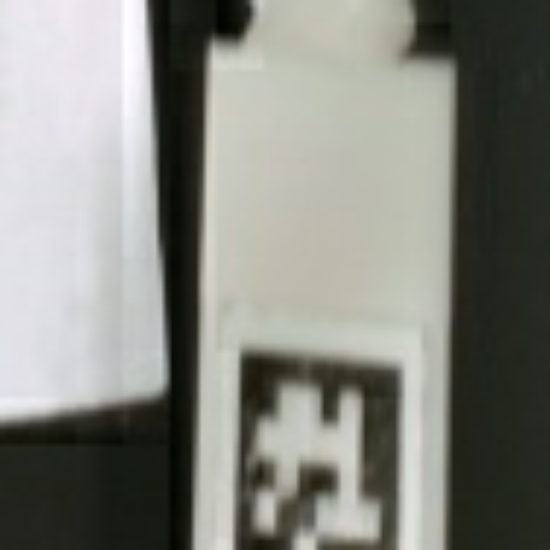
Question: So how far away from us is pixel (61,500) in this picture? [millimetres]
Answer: The depth is 139 mm.

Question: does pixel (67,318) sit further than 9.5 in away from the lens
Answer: no

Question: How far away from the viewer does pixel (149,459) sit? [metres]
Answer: The depth is 0.139 m.

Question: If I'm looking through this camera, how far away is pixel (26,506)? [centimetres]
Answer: Pixel (26,506) sits about 13.8 cm away.

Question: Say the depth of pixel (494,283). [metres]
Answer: I'd estimate 0.143 m.

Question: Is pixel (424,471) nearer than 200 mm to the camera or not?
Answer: yes

